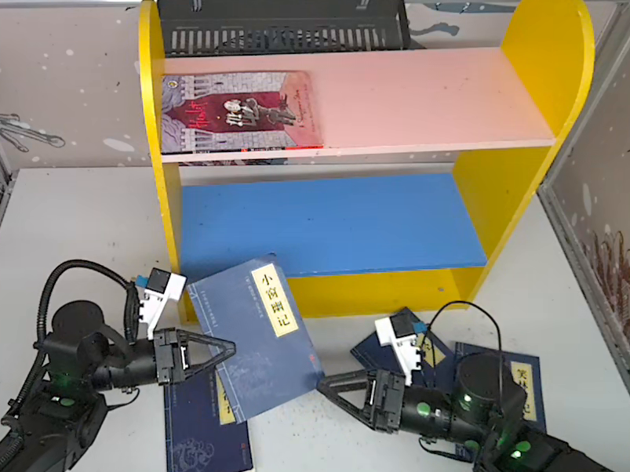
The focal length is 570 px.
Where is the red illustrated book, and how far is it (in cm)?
(202, 113), 71.7 cm
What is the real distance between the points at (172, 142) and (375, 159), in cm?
68.3
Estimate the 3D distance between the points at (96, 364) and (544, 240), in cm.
90.1
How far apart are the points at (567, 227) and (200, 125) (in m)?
0.880
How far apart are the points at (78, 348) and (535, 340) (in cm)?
77.2
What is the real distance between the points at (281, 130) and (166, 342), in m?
0.293
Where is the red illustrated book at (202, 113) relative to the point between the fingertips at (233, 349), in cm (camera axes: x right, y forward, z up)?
-3.9, -1.6, 30.1
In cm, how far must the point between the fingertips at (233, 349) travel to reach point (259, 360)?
3.6
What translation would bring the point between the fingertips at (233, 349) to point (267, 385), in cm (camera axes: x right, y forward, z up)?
4.3, -1.1, -4.3
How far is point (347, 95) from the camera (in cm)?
75.6
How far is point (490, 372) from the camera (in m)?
0.618
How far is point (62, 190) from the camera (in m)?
1.210
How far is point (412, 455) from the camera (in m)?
0.847
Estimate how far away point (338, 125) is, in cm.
71.7
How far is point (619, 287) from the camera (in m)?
1.032
